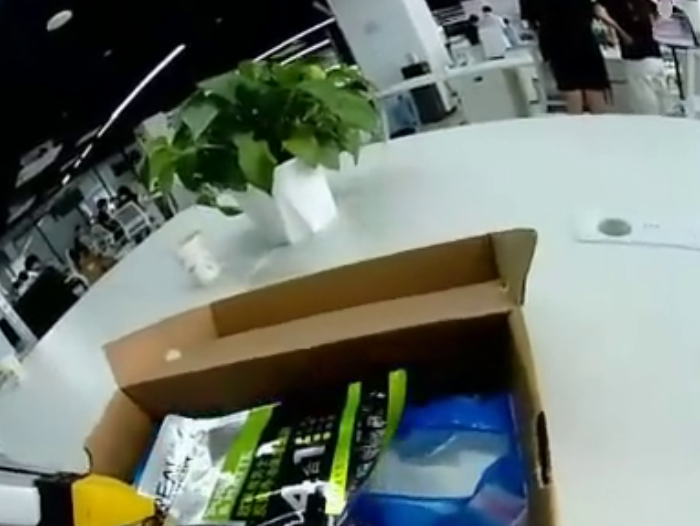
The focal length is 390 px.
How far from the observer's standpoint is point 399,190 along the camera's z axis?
654 millimetres

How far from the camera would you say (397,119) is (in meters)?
4.187

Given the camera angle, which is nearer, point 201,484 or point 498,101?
point 201,484

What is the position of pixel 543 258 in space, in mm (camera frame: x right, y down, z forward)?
(188, -13, 345)

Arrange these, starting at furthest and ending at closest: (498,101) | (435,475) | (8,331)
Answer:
1. (498,101)
2. (8,331)
3. (435,475)

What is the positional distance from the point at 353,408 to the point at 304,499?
0.157 ft

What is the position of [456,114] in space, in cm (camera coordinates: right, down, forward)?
(124.4, -181.6, 425.6)

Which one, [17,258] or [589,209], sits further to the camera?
[17,258]

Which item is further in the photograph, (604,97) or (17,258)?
(17,258)

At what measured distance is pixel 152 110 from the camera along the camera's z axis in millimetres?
5407

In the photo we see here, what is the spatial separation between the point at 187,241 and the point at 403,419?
545 mm

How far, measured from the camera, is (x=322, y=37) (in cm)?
529.7

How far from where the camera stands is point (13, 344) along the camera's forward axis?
1434 mm

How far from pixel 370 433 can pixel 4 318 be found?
2.205 meters

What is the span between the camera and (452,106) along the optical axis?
4332mm

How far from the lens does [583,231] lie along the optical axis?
0.359 metres

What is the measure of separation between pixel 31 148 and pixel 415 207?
6.209m

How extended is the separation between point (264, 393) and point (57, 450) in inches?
16.98

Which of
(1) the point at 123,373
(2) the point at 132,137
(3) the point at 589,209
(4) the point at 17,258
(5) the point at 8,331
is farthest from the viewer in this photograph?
(2) the point at 132,137

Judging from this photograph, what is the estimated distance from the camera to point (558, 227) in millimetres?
381

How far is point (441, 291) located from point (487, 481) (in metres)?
0.198

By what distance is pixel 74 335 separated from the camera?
2.749 feet

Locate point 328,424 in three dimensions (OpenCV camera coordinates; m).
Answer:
(-0.009, 0.068, 0.153)
